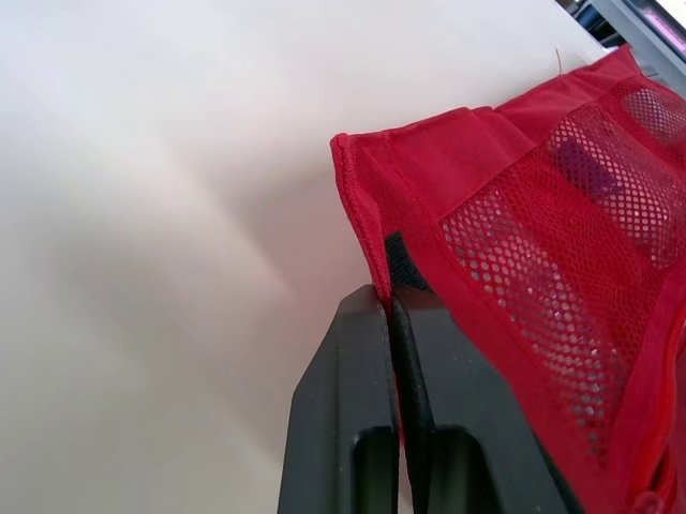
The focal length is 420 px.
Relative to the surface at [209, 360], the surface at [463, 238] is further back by 2.4 centimetres.
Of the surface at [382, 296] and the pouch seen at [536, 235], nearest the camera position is the surface at [382, 296].
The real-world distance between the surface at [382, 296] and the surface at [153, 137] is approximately 9.2 centimetres.
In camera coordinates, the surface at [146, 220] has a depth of 11.5 centimetres.
